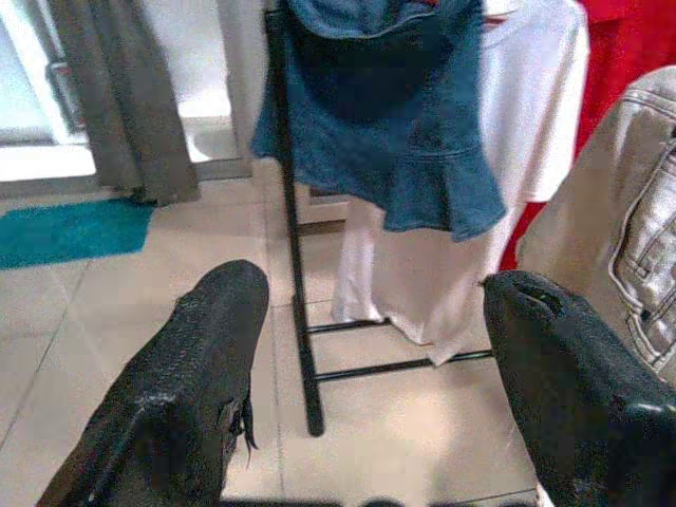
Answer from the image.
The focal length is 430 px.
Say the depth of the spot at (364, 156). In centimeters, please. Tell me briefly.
Measured from the camera, the spot at (364, 156) is 65.1cm away.
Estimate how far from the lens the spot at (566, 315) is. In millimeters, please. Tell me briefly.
The z-distance from the camera to the spot at (566, 315) is 74mm.
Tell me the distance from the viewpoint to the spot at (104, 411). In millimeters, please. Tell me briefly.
In this image, the depth of the spot at (104, 411) is roughly 60mm.
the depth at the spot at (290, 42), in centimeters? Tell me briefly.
From the viewpoint of this photo, the spot at (290, 42) is 59.9cm away.
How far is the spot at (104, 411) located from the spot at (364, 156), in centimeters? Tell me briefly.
The straight-line distance between the spot at (104, 411) and the spot at (364, 156) is 61.9cm.
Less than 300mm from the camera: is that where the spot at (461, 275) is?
no
